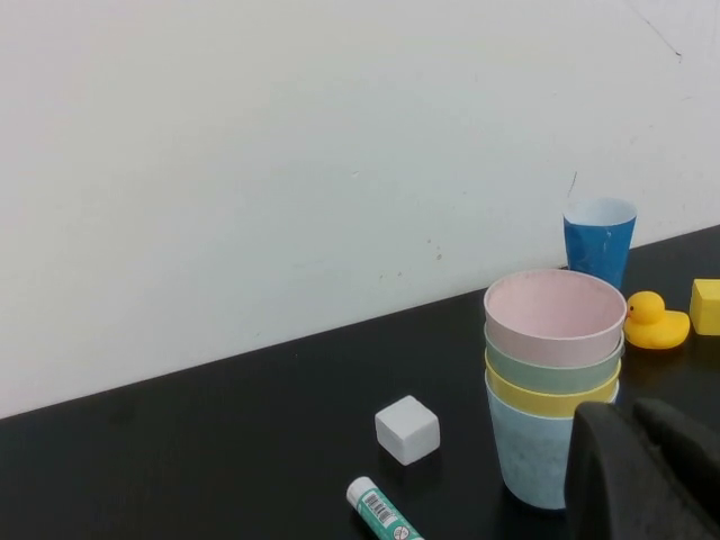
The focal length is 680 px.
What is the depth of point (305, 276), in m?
0.643
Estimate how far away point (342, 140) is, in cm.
59.4
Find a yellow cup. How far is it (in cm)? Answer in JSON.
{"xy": [556, 405], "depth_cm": 39.4}
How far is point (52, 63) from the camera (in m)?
0.496
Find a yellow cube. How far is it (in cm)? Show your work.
Position in the image: (703, 291)
Endpoints: (704, 279), (704, 334)
Size in the image = 334 - 279 = 55 px
Actual size ≈ 4.8 cm
Distance = focal length * actual size / size in the image = 680 * 4.8 / 55 = 59.3 cm
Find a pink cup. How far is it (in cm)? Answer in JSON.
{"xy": [554, 317], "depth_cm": 43.9}
